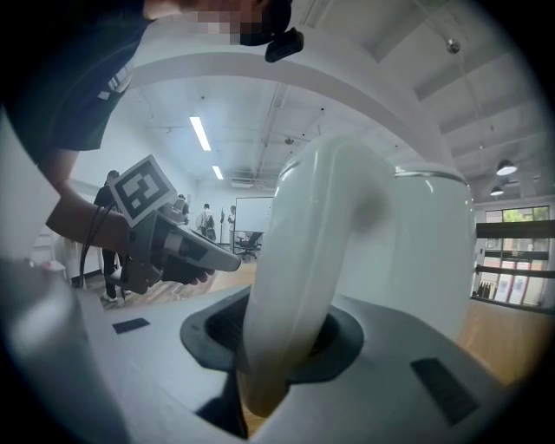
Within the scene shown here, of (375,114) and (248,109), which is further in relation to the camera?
(248,109)

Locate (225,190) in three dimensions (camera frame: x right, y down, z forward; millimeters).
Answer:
(-2255, -1281, 5450)

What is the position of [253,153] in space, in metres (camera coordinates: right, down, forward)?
(-0.802, -2.272, 4.141)

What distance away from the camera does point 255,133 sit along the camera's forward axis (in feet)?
10.686

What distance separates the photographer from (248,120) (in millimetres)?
2781

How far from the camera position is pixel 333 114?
2512mm

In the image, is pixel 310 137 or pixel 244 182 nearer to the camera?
pixel 310 137

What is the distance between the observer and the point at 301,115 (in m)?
2.648

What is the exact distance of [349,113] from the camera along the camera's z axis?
7.794 ft

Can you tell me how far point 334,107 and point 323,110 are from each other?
0.275m

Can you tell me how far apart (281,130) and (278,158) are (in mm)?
1325

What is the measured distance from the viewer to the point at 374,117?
101.0cm

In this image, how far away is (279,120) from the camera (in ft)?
9.283

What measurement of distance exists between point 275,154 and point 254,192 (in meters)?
1.936

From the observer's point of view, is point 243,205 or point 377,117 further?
point 243,205

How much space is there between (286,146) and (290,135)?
46.1 cm

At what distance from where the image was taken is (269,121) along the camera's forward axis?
285.1cm

